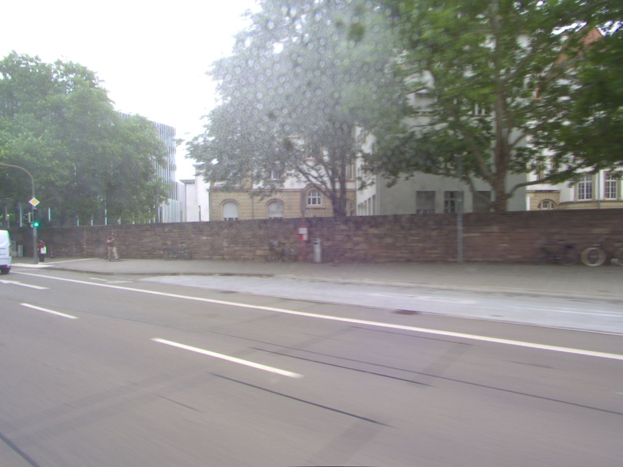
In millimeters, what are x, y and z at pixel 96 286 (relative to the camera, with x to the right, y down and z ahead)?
(-7221, 1715, 13271)

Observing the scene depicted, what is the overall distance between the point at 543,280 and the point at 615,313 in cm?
369

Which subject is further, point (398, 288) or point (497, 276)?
point (497, 276)

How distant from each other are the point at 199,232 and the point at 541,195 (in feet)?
123

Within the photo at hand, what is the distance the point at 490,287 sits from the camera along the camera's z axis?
1040cm

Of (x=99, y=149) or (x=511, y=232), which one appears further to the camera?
(x=99, y=149)

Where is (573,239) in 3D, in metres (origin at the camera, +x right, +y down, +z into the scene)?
(10.71, 0.21, 15.08)

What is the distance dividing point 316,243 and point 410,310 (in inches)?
414

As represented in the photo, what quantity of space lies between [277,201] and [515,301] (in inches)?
1289

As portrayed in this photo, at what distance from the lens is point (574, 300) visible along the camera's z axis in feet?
29.8

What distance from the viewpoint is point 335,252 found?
63.5 ft

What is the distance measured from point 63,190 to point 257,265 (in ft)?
78.5

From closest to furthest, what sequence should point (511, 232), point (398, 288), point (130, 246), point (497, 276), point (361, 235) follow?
point (398, 288) → point (497, 276) → point (511, 232) → point (361, 235) → point (130, 246)

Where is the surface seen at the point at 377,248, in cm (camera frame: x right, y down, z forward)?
(324, 72, 1836)

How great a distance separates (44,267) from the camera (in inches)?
833

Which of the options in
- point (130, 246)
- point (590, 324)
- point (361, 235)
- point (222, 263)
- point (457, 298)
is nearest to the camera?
point (590, 324)

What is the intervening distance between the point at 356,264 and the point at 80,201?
33344mm

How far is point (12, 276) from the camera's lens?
16.0m

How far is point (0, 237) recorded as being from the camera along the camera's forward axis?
56.8 ft

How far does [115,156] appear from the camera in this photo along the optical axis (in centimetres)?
3065

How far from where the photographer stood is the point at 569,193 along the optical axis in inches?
1579

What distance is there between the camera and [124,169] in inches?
1343

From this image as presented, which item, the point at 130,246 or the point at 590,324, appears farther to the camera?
the point at 130,246
